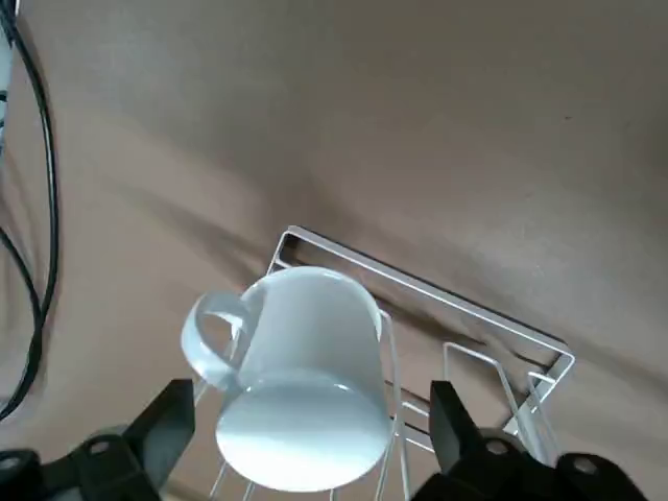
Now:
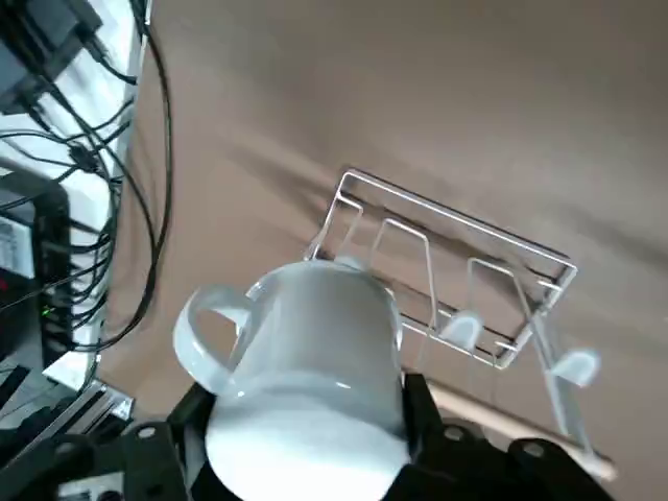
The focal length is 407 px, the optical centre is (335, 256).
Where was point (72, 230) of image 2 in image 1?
out of view
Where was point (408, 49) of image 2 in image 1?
[367, 77]
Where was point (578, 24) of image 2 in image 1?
[584, 58]
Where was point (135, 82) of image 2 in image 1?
[3, 100]
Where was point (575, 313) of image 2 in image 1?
[570, 409]
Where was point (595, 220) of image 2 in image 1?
[598, 300]
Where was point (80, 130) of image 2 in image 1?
out of view
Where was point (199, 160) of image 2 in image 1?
[95, 206]
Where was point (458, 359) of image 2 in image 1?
[427, 459]
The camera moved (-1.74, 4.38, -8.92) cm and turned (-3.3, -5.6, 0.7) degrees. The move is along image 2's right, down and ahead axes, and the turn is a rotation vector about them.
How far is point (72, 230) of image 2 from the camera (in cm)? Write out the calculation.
In image 1: out of view, so can't triangulate
Depth ≈ 50.5 cm
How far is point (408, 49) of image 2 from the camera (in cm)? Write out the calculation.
In image 1: (367, 77)
Lens distortion: small
Corrected for the turn = (367, 77) rotated by (3.3, 5.6, -0.7) degrees = (407, 45)
Disparity in y = 45 − 49 = -4 px, too small to triangulate
Depth ≈ 33.2 cm
